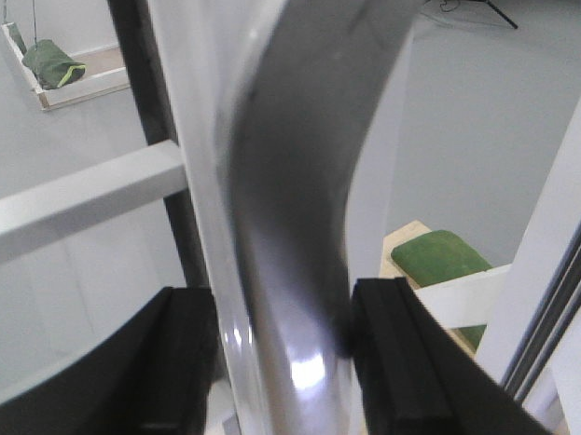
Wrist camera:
the spot at pixel column 228, row 6 z-depth: 15.3 cm
closer: the spot at pixel column 528, row 299 or the spot at pixel column 47, row 406: The spot at pixel column 47, row 406
closest between the spot at pixel column 572, row 151 and the spot at pixel column 159, row 303: The spot at pixel column 159, row 303
the spot at pixel column 265, row 125 camera distance: 8.0 cm
the spot at pixel column 469, row 360 observed depth: 8.9 cm
the spot at pixel column 228, row 6 → the spot at pixel column 265, row 125 length: 9.3 cm
